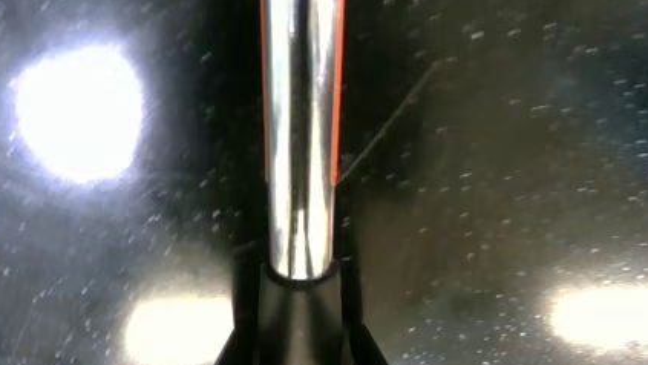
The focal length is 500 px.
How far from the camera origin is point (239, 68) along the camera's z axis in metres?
0.069

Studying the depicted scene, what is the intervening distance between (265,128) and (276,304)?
0.029 metres

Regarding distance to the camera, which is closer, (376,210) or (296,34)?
(296,34)

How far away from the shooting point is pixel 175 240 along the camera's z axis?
82mm

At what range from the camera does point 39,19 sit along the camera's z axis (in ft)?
0.211

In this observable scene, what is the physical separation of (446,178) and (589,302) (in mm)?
40

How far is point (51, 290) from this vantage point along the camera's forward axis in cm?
8.5

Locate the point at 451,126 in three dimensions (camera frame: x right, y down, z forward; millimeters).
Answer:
(19, -8, 75)

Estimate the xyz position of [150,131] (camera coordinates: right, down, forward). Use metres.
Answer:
(-0.026, -0.008, 0.073)

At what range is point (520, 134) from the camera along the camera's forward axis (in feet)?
0.253

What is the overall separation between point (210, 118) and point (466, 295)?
0.055 metres

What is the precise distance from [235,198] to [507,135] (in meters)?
0.043

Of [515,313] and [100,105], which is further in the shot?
[515,313]

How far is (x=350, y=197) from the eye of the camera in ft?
0.262

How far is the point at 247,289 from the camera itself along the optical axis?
0.288ft

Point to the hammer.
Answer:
[301,97]

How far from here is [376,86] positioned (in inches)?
2.81
